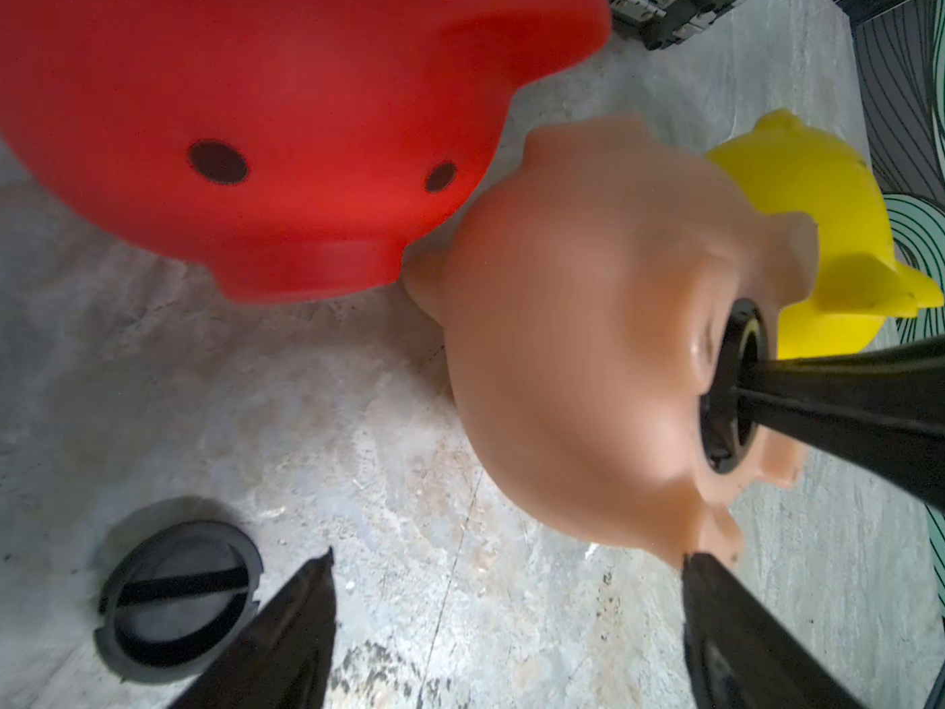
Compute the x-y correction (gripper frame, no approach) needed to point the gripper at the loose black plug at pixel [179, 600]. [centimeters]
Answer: Go 8.5 cm left and 2.7 cm down.
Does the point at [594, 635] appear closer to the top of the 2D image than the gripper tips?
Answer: No.
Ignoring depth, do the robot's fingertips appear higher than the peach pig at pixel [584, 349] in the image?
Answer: No.
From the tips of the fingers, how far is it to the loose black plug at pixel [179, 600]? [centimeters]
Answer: Close to 9.0 cm.
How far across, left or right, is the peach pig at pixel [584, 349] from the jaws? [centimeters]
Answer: 1.8 cm right, more or less.
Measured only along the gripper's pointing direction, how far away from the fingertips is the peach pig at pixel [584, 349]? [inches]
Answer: Estimated 1.2 in.
